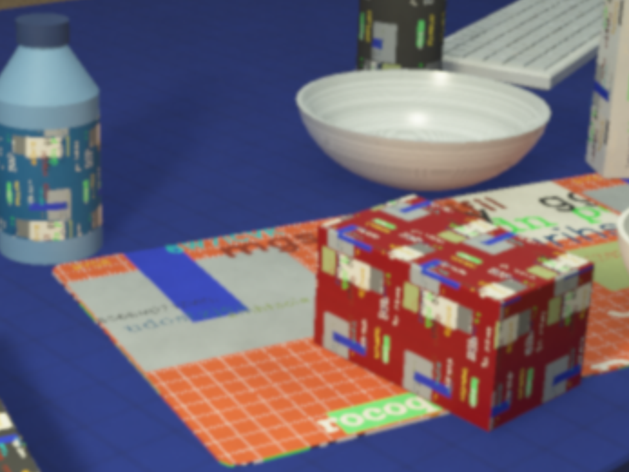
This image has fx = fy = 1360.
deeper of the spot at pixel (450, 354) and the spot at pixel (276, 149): spot at pixel (276, 149)
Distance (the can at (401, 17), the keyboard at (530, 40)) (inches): 8.3
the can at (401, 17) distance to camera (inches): 43.9
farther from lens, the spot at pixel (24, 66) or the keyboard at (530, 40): keyboard at (530, 40)
